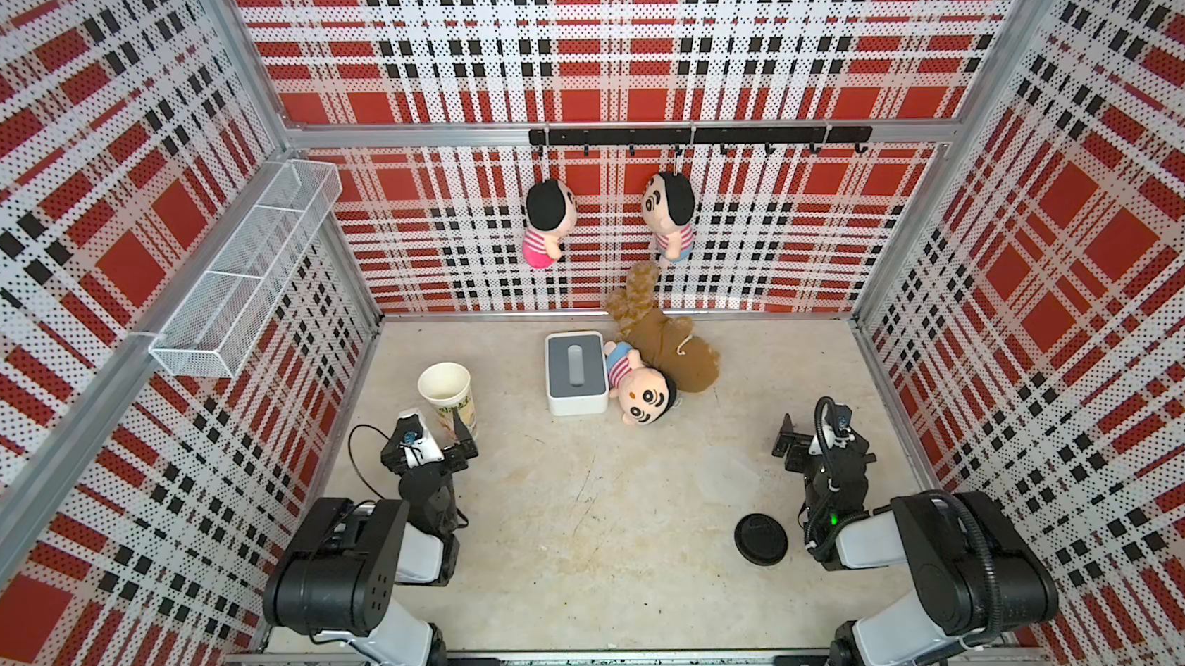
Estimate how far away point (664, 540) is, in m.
0.89
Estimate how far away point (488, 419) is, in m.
1.05
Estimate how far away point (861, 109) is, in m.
0.90
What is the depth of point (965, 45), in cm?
82.7
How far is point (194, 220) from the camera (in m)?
0.75
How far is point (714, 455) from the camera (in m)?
1.02
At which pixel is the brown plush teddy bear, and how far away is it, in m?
(663, 340), 1.035 m
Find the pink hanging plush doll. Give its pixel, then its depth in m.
(549, 208), 0.959 m
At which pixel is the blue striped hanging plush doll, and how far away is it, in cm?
(668, 201), 93.4 cm
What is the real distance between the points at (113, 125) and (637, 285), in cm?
81.3
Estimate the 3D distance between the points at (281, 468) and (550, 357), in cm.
53.1
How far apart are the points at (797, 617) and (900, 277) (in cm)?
76.1
